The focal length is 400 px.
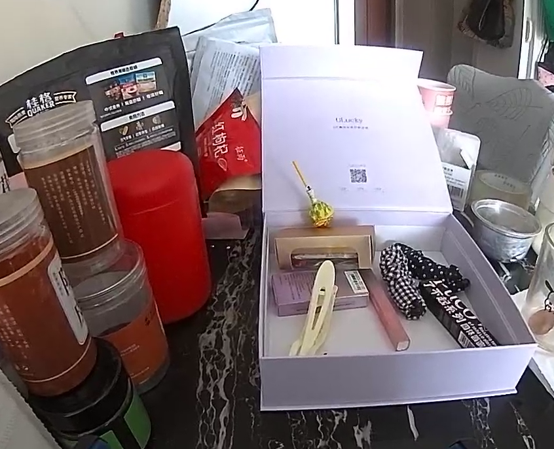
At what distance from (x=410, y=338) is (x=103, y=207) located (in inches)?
11.03

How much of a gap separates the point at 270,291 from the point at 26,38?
0.462 meters

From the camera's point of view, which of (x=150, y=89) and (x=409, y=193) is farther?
(x=409, y=193)

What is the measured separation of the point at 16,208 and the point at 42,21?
0.464m

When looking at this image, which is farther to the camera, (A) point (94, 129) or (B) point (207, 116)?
(B) point (207, 116)

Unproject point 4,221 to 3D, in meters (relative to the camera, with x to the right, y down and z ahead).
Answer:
(-0.132, -0.009, 0.165)

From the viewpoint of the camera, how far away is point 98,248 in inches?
10.35

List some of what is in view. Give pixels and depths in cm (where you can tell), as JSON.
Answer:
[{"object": "checked scrunchie", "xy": [414, 276]}, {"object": "cream hair clip", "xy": [316, 308], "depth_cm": 35.1}, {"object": "red canister", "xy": [162, 236], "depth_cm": 32.9}, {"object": "yellow lollipop", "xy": [317, 210], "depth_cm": 42.5}, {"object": "black tube", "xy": [463, 318], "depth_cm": 33.4}, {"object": "pink tube", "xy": [391, 318], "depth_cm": 34.9}]

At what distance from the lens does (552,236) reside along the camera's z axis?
0.319 metres

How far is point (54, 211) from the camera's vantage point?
0.240 metres

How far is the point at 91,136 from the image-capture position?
245mm

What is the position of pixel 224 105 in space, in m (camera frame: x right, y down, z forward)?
(-0.071, -0.170, 0.547)

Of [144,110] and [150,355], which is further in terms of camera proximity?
[144,110]

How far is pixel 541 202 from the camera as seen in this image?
44.3 cm

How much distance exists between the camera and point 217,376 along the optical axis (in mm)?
315

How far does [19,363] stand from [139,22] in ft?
3.396

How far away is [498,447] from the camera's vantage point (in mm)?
237

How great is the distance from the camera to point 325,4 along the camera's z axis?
3.235ft
